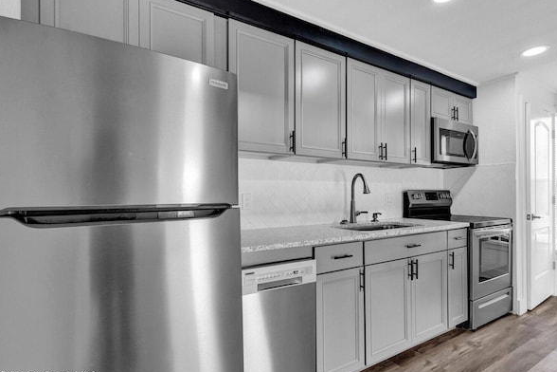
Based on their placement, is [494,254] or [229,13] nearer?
[229,13]

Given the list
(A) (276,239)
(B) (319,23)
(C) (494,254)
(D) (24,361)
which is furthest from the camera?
(C) (494,254)

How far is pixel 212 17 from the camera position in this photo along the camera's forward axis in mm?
1689

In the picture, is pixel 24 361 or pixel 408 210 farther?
pixel 408 210

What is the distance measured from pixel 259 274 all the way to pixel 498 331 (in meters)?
2.46

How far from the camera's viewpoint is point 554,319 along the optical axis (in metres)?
2.87

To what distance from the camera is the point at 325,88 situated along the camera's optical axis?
2.15 m

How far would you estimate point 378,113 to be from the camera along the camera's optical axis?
8.08 feet

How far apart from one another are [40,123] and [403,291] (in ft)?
7.23

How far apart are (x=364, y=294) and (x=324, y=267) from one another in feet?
1.31

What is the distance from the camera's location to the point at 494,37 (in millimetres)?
2338

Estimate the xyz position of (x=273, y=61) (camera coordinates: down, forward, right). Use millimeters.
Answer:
(-786, 1911, -33)

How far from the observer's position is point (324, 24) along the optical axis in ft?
6.90

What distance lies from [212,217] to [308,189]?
1.37 m

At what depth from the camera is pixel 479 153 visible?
326 centimetres

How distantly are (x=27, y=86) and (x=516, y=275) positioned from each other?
3.90m

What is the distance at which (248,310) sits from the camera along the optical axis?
4.66 ft

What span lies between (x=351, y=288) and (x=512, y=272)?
218 centimetres

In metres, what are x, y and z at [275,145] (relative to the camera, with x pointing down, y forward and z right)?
(-0.25, 1.90, -0.02)

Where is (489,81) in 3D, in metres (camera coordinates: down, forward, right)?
(-1.10, 3.22, 2.22)

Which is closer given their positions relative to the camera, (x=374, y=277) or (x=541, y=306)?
(x=374, y=277)

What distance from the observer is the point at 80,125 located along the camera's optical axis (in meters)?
0.91

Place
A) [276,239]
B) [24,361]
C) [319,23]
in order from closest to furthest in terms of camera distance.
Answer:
[24,361] → [276,239] → [319,23]
